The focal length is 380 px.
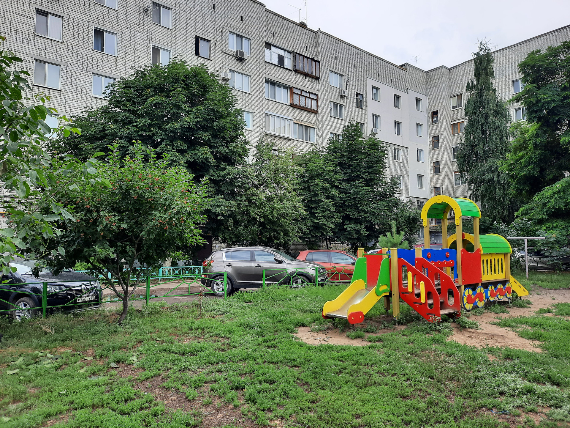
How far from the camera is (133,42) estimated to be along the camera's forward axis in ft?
73.8

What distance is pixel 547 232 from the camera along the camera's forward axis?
60.5 feet

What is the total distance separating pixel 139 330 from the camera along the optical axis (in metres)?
7.58

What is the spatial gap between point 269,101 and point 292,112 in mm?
2262

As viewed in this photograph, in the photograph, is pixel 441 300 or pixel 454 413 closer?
pixel 454 413

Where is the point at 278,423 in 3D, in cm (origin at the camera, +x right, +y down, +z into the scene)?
(-7, 228, 413)

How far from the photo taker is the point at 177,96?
17.3m

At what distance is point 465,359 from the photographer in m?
5.68

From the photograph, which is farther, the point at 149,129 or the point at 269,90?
the point at 269,90

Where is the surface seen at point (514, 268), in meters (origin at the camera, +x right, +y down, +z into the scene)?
(11.61, 2.77, 19.11)

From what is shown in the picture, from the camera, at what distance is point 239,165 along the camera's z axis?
1933 centimetres

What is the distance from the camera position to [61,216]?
10.9 ft

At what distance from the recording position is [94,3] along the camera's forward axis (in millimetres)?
21219

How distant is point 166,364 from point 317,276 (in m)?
7.94

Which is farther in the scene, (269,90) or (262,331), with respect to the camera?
(269,90)

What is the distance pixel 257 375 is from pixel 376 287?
3.70 m

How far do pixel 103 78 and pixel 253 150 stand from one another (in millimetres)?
10166

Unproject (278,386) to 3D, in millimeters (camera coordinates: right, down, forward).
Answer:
(-91, 2252, 4938)

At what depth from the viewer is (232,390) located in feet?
16.1

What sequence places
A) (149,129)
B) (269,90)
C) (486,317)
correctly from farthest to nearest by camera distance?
(269,90) > (149,129) > (486,317)

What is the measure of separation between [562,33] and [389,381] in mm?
39238

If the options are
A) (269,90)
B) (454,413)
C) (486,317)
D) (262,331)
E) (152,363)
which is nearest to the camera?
(454,413)

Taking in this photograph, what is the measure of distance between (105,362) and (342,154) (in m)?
22.6
